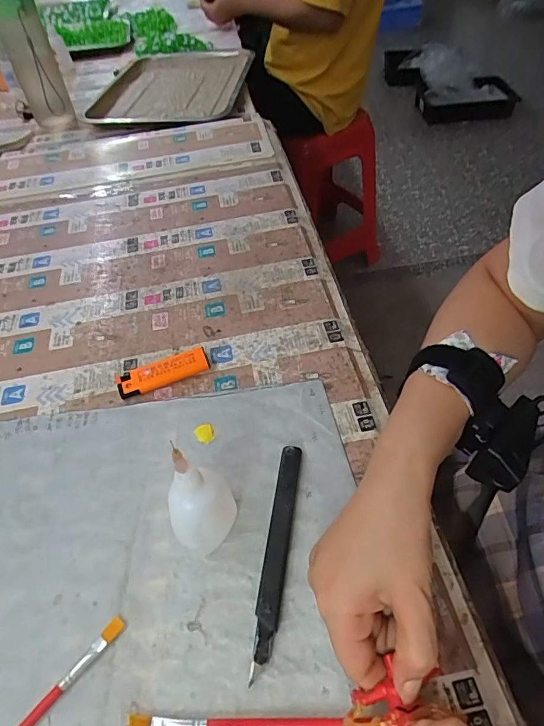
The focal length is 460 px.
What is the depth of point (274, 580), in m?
0.300
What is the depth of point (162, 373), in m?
0.404
